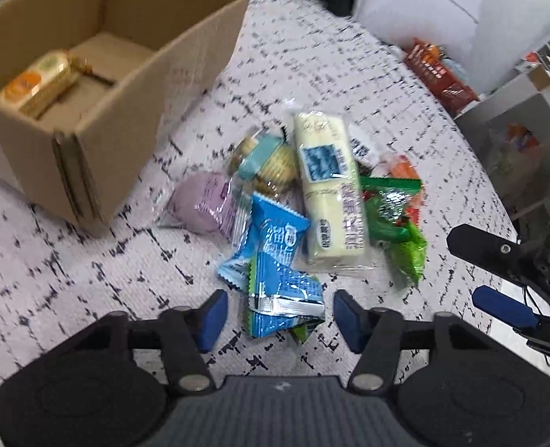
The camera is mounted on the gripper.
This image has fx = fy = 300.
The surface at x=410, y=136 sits 35.0 cm from the camera.
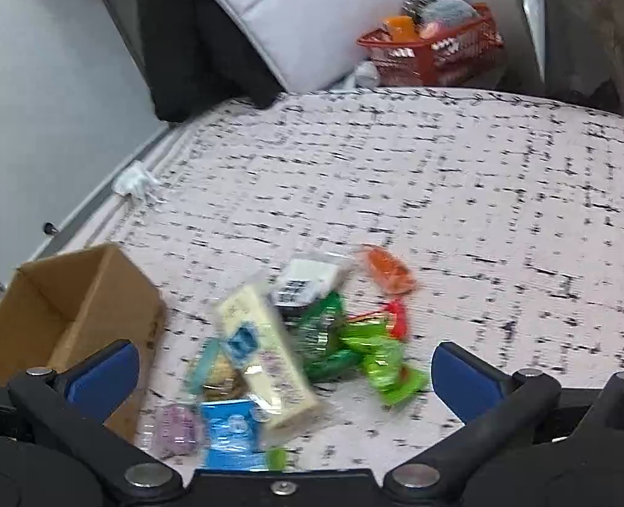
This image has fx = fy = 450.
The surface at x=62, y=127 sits 135.5 cm from the camera.
